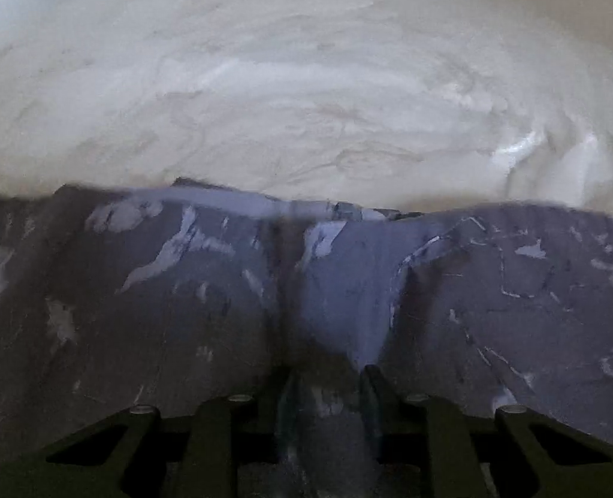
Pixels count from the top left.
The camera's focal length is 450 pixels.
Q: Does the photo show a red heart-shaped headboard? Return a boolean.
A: false
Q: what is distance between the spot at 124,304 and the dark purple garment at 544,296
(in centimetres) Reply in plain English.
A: The distance separating the spot at 124,304 and the dark purple garment at 544,296 is roughly 14.7 cm.
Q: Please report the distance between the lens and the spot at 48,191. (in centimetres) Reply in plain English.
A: From the lens, the spot at 48,191 is about 23.5 cm away.
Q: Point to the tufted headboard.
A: I can't see the tufted headboard here.
